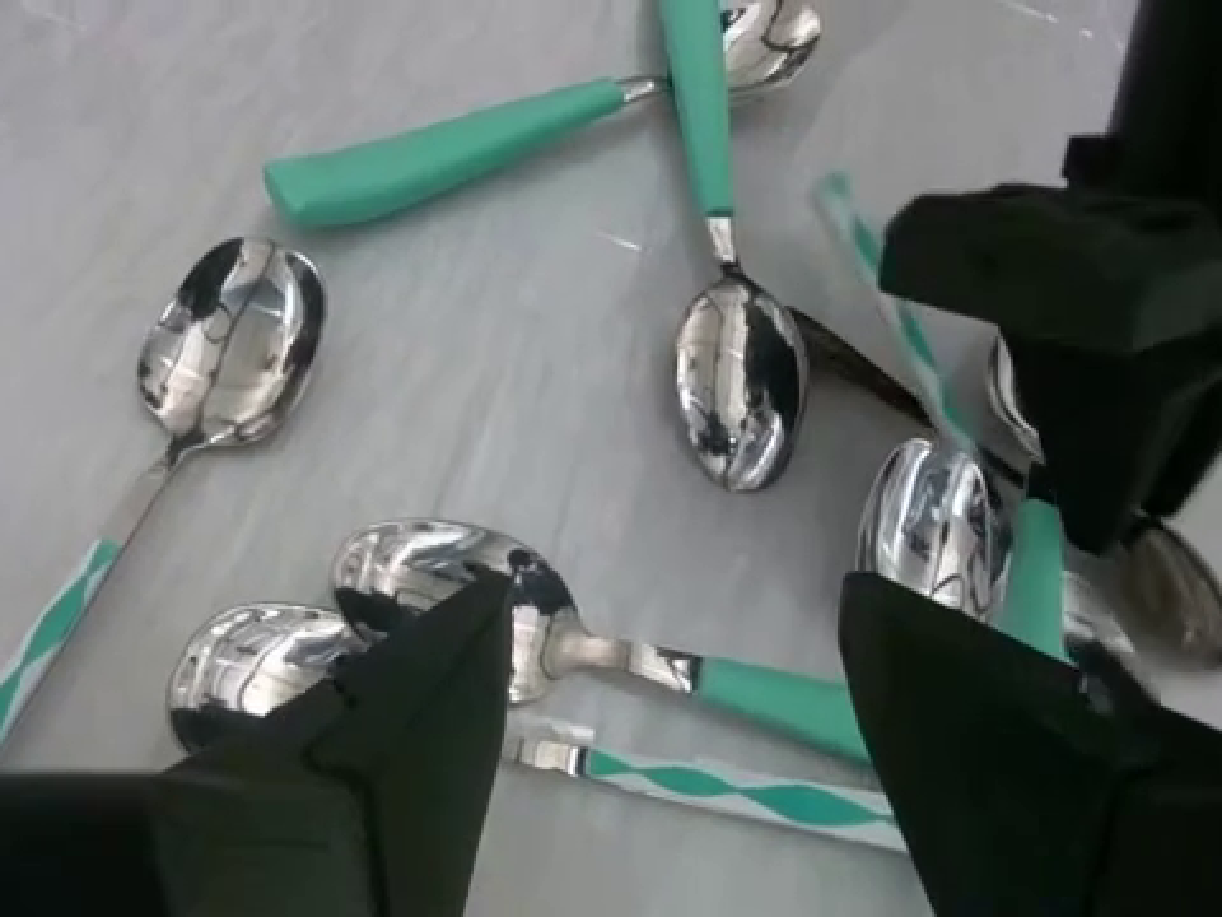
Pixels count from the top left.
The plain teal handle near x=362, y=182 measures 18 mm across.
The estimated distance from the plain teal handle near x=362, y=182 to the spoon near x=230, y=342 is 59 mm.
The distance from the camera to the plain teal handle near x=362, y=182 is 213 mm.
